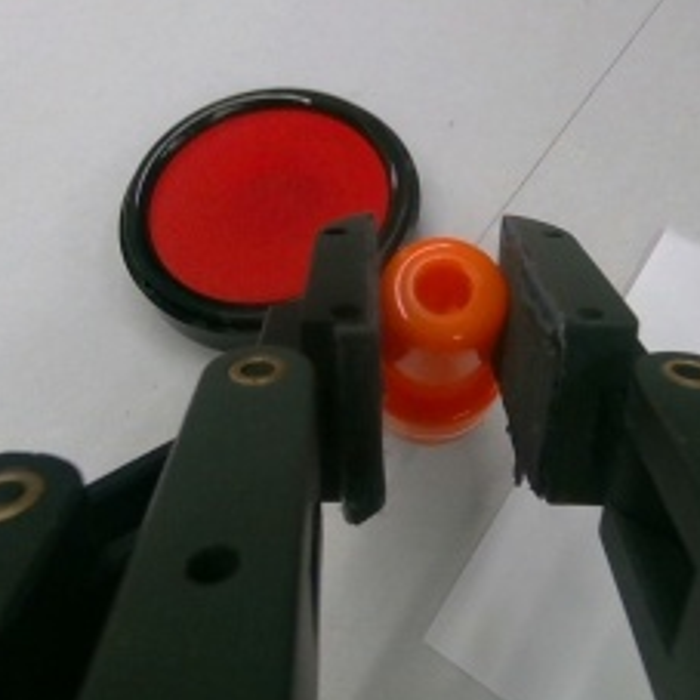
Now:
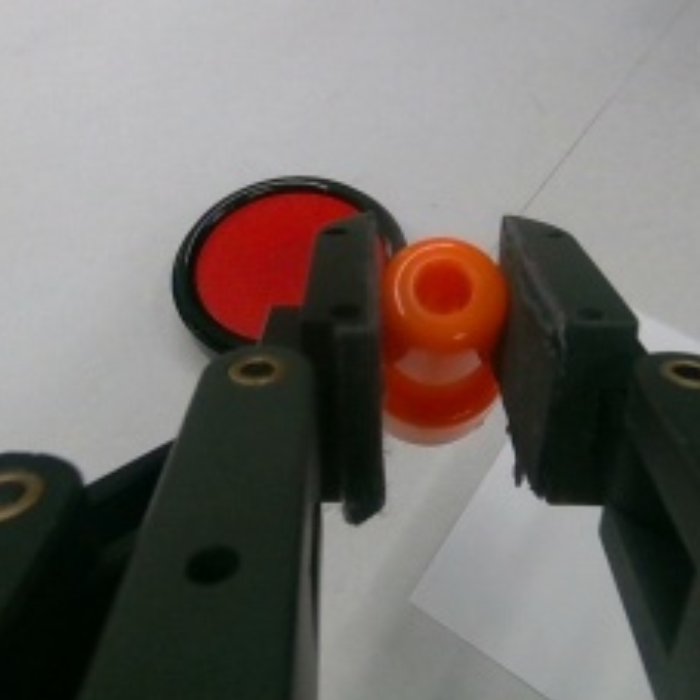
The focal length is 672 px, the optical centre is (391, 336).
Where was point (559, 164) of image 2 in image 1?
[611, 67]
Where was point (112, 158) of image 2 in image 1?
[53, 73]
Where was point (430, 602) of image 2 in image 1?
[452, 646]
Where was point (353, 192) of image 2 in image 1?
[348, 107]
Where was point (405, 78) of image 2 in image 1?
out of view
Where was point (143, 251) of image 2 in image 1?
[89, 189]
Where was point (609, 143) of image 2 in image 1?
[673, 38]
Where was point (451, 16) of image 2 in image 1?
out of view
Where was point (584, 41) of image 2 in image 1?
out of view
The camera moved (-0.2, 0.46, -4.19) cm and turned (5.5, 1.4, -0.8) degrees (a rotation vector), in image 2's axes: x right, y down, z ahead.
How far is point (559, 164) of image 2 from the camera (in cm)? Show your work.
Same point in image 1: (611, 67)
Lens distortion: small
Without the rotation = (611, 67) rotated by (-5.5, -1.4, 0.8) degrees = (589, 144)
Disparity in x = 589 − 559 = 30 px
Pixels from centre = 589 − 391 = 198 px
Depth = (focal length × move right − pixels from centre × move ahead) / disparity = (672 × (-0.2) − 198 × (-4.19)) / 30 = (-134.4 − (-829.62)) / 30 = 695.22 / 30 = 23.2 cm
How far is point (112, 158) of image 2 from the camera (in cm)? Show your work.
Same point in image 1: (53, 73)
Lens distortion: small
Without the rotation = (53, 73) rotated by (-5.5, -1.4, 0.8) degrees = (47, 138)
Disparity in x = 47 − 112 = -65 px
Pixels from centre = 47 − 391 = -344 px
Depth = (focal length × move right − pixels from centre × move ahead) / disparity = (672 × (-0.2) − (-344) × (-4.19)) / (-65) = (-134.4 − 1441.36) / (-65) = -1575.76 / (-65) = 24.2 cm
